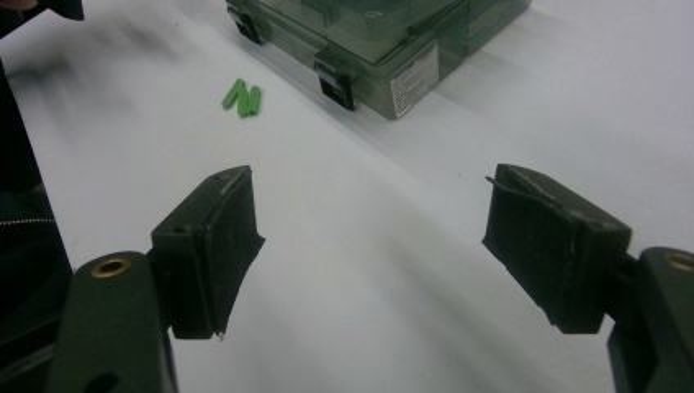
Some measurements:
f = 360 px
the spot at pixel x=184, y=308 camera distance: 7.3 centimetres
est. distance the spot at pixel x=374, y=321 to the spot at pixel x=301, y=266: 4.4 centimetres
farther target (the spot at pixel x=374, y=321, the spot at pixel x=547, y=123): the spot at pixel x=547, y=123
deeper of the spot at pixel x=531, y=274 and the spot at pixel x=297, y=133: the spot at pixel x=297, y=133
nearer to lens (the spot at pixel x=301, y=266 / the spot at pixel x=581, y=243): the spot at pixel x=581, y=243
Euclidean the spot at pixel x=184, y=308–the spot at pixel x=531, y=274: 7.9 centimetres
